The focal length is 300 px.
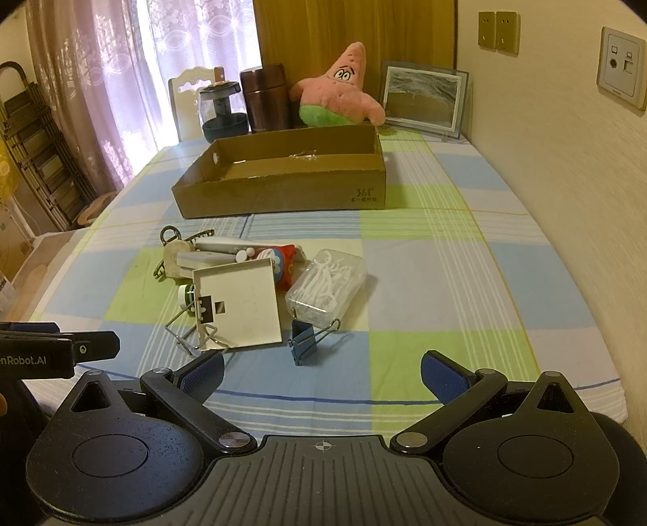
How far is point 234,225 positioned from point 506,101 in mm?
544

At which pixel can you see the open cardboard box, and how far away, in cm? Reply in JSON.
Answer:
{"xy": [282, 194], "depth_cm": 43.1}

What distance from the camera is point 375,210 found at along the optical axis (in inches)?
17.35

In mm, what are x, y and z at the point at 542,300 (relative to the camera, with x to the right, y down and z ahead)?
(262, 25, 294)

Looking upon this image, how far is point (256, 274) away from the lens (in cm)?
30.9

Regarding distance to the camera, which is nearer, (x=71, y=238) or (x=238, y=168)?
(x=238, y=168)

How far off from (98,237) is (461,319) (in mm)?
632

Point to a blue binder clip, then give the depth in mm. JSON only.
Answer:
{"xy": [305, 342], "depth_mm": 262}

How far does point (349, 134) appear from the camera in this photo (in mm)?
553

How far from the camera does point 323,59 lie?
2.013 ft

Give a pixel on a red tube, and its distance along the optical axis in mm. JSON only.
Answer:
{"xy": [284, 264], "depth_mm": 322}

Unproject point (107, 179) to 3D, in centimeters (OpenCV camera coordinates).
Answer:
(-158.1, -73.3, 171.8)

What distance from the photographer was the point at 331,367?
10.74 inches

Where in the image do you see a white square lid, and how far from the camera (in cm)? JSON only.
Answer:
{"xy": [236, 306], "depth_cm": 30.3}

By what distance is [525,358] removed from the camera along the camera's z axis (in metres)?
0.251

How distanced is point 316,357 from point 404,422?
103 mm

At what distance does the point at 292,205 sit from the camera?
44.5cm

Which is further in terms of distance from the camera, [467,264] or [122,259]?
[122,259]

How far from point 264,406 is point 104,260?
0.393 meters

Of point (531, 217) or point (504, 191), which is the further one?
point (504, 191)

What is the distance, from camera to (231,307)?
0.993 feet
